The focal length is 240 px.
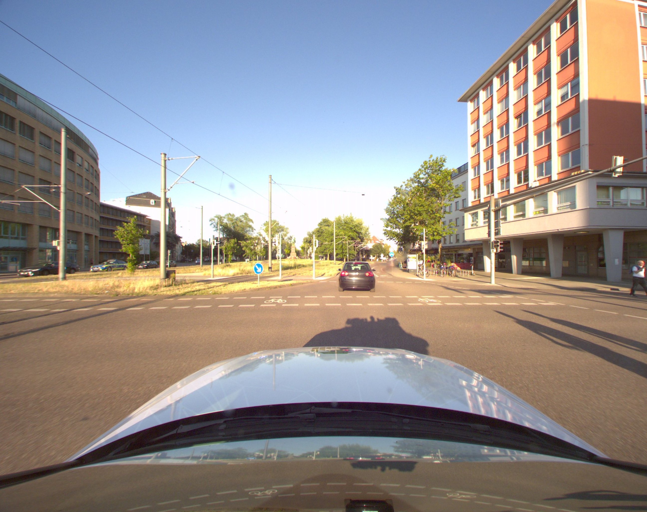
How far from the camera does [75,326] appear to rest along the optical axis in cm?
561

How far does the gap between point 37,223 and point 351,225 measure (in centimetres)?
6498

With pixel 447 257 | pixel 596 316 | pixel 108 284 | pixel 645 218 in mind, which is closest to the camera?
pixel 596 316

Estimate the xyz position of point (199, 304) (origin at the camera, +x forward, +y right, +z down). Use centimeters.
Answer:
(816, -432, 166)

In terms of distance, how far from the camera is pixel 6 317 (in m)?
6.45

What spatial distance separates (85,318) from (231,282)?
949 centimetres

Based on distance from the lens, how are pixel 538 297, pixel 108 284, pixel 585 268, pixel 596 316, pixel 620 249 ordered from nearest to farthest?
pixel 596 316 < pixel 538 297 < pixel 108 284 < pixel 620 249 < pixel 585 268

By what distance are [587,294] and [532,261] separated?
2190cm

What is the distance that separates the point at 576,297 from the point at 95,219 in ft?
249

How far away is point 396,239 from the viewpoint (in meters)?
39.5

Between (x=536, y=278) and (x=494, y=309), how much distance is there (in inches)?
794

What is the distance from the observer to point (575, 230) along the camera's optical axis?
780 inches

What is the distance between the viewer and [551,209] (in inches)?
809

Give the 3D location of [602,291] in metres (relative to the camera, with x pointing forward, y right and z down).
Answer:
(13.52, 15.31, 2.01)

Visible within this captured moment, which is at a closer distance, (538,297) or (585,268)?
(538,297)

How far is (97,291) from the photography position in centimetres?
1085

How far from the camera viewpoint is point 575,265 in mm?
24689

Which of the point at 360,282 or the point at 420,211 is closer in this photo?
the point at 360,282

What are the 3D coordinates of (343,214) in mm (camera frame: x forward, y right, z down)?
(78801, 4956, -12775)

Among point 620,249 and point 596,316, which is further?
point 620,249

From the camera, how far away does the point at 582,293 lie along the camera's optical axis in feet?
40.2

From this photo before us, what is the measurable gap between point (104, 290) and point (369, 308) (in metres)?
12.3

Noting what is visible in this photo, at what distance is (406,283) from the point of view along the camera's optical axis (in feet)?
52.9
